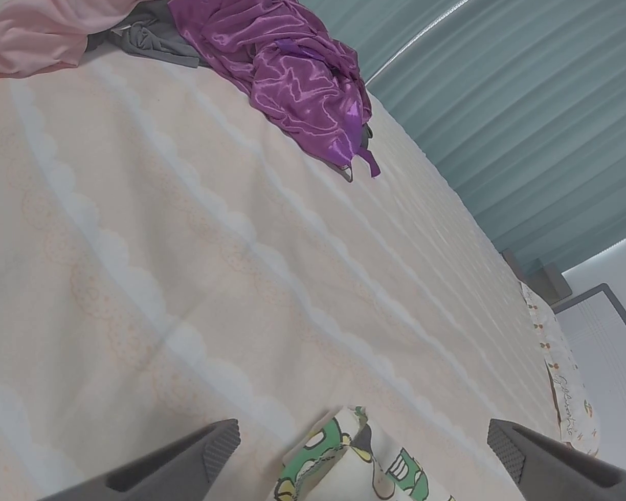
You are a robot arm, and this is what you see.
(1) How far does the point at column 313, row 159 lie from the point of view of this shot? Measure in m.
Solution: Roughly 0.305 m.
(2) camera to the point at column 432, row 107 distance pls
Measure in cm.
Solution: Roughly 121.6 cm from the viewpoint.
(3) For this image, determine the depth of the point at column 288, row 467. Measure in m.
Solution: It's about 0.088 m away.
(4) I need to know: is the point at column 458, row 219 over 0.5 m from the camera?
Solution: yes
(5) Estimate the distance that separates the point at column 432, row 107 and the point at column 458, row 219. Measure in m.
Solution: approx 0.825 m
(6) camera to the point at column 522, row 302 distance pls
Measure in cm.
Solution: 84.5 cm, roughly.
